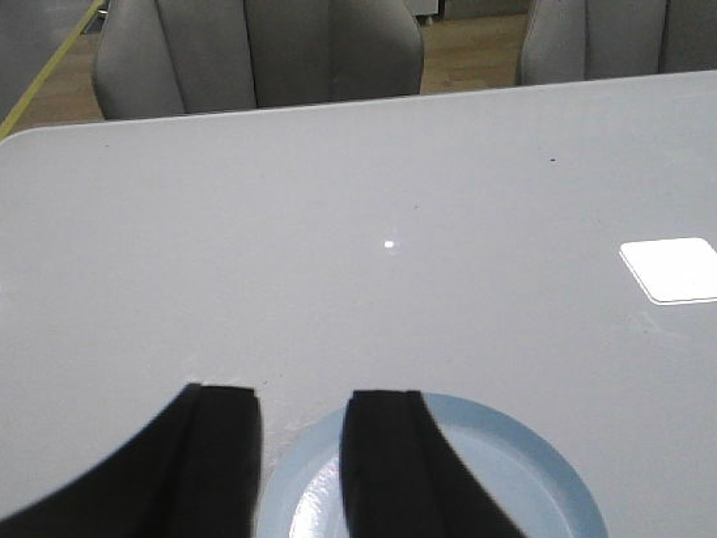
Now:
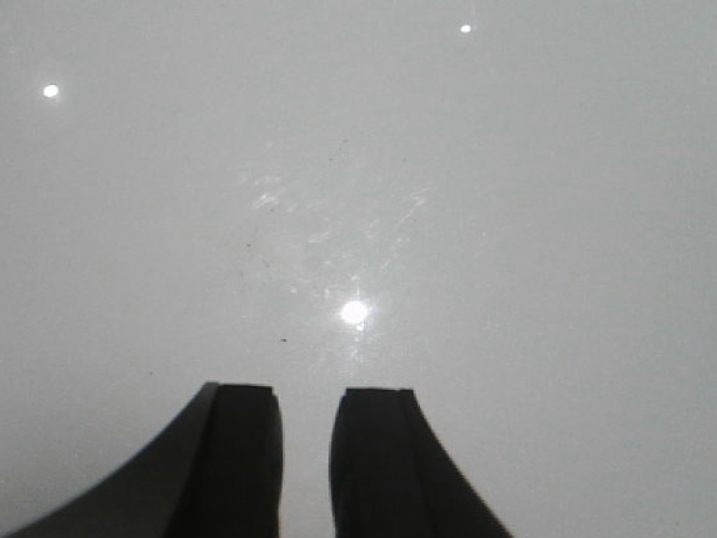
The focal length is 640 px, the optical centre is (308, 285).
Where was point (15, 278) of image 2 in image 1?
out of view
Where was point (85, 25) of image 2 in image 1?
[32, 268]
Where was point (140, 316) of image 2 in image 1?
out of view
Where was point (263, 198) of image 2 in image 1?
hidden
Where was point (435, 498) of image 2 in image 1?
on the gripper
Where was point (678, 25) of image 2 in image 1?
[544, 291]
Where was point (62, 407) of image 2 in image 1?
out of view
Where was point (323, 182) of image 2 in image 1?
hidden
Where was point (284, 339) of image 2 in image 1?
out of view
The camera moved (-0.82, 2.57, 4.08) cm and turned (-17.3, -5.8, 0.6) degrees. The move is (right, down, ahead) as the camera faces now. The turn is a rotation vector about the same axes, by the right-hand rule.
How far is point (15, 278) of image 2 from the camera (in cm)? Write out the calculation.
Same point in image 1: out of view, so can't triangulate
Estimated depth ≈ 39.6 cm
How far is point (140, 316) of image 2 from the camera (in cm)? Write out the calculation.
Same point in image 1: out of view, so can't triangulate
Estimated depth ≈ 36.6 cm
